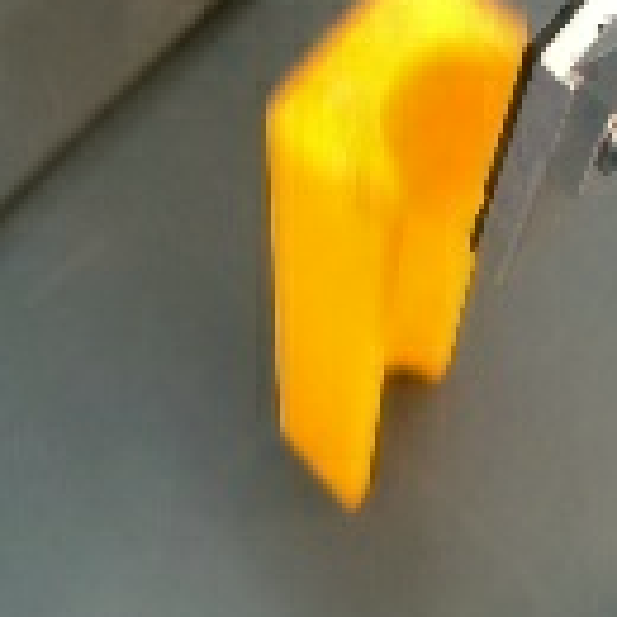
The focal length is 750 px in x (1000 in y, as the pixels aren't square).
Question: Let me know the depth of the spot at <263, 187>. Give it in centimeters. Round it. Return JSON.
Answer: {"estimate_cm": 25}

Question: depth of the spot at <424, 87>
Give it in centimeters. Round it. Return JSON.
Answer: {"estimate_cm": 14}

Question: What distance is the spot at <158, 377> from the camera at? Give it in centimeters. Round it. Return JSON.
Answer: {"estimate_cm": 23}

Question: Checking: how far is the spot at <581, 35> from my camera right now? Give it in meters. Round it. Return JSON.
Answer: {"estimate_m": 0.10}

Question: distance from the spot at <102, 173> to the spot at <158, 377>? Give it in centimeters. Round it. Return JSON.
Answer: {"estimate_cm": 7}

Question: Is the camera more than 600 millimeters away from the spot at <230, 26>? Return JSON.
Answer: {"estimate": false}

